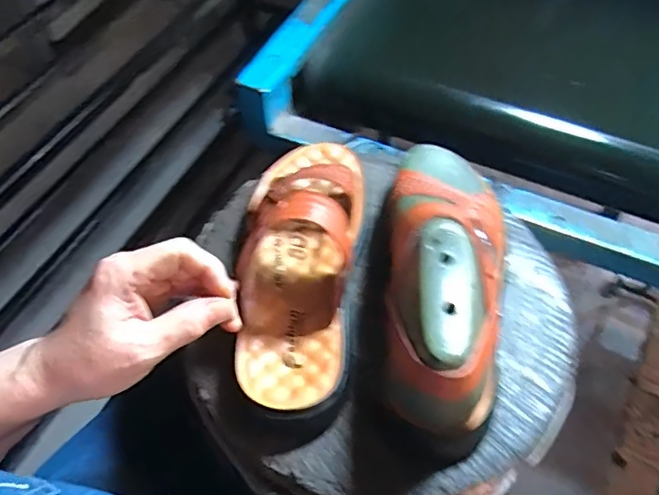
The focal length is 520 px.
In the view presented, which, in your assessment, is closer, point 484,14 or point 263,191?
point 263,191

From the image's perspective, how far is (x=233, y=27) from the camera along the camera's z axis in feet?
4.563

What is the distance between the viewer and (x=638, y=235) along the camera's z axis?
57.4cm

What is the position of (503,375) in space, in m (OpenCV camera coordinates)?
(0.141, 0.104, 0.425)

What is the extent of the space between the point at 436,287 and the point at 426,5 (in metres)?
0.722

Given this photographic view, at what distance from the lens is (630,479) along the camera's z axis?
90.7 cm

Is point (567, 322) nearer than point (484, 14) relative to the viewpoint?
Yes

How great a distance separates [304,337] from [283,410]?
64 mm

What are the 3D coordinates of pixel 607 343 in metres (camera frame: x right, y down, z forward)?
(0.655, 0.226, 1.239)

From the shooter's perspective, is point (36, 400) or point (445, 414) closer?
point (36, 400)

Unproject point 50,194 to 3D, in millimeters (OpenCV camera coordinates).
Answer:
(-511, -96, 961)

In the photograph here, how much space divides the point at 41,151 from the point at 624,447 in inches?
40.78

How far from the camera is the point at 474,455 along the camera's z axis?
387 millimetres

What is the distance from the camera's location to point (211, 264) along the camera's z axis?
0.325 m

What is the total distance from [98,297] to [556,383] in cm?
34.9

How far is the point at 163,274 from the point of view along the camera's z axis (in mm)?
321

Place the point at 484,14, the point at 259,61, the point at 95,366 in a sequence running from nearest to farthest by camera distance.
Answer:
the point at 95,366 → the point at 259,61 → the point at 484,14

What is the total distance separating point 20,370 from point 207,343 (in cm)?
15.3

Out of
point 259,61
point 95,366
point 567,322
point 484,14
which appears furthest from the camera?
point 484,14

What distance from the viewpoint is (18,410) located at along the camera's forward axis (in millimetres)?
312

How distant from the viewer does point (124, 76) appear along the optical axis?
2.442 feet

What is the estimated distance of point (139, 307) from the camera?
0.321m

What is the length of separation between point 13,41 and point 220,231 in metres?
0.551
